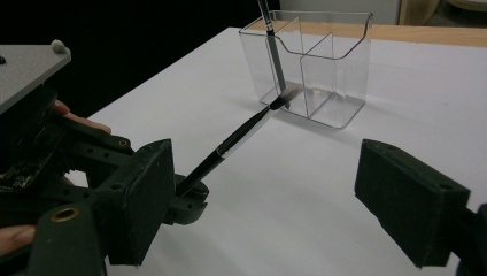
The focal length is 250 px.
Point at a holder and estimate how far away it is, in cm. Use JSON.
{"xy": [307, 41], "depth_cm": 29.1}
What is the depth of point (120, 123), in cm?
41.5
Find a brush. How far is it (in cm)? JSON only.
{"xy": [254, 123], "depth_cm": 12.4}
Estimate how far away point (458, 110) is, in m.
0.247
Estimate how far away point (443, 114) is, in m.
0.250
